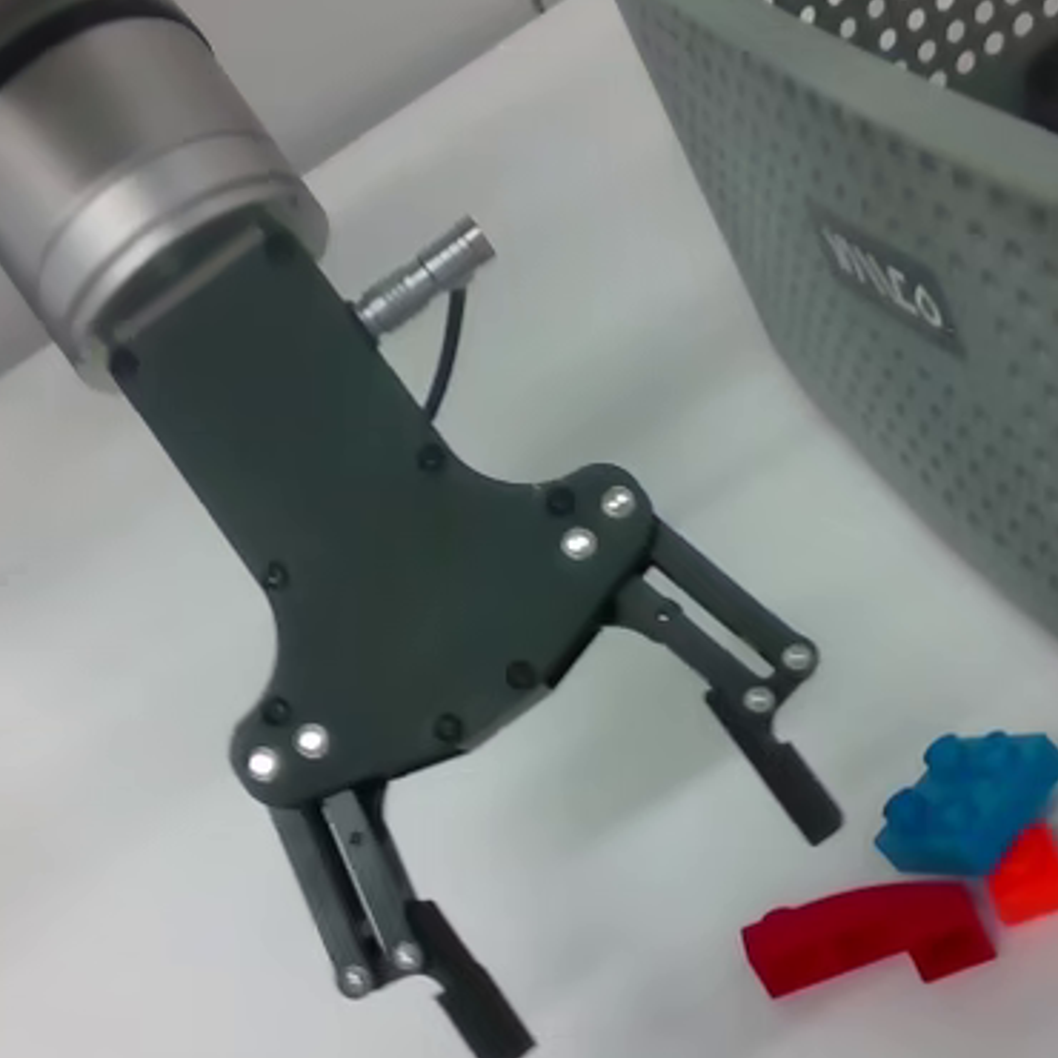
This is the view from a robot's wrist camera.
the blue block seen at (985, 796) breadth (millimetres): 24
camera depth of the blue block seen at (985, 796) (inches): 14
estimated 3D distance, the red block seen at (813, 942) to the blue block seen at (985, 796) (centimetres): 5
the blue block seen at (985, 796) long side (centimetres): 3
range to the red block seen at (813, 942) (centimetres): 35
